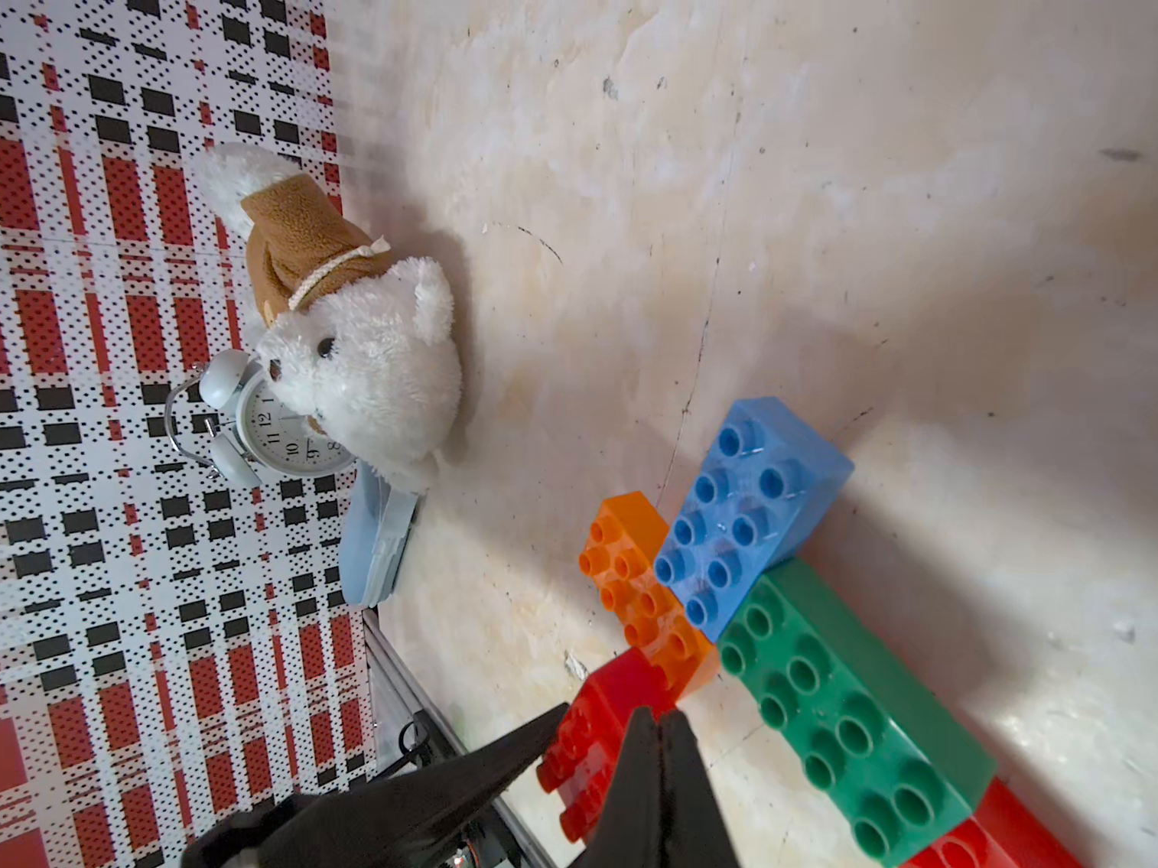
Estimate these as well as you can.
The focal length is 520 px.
If the photo were rotated 90 degrees clockwise, would the white twin-bell alarm clock appear above or below the small orange studded brick at [626, 537]?

Above

Which direction, left or right from the camera's perspective, does the green studded oblong brick at [901, 766] travel if someone pushes it directly toward the white twin-bell alarm clock?

Left

Would cropping away the left half of this picture keep the green studded oblong brick at [901, 766] in view?

Yes

If they were exactly equal in size, which would fill more of the frame: the white twin-bell alarm clock or the green studded oblong brick at [901, 766]?

The green studded oblong brick

In a depth map coloured red for near and blue for far, would the white twin-bell alarm clock be redder than the green studded oblong brick at [901, 766]?

No

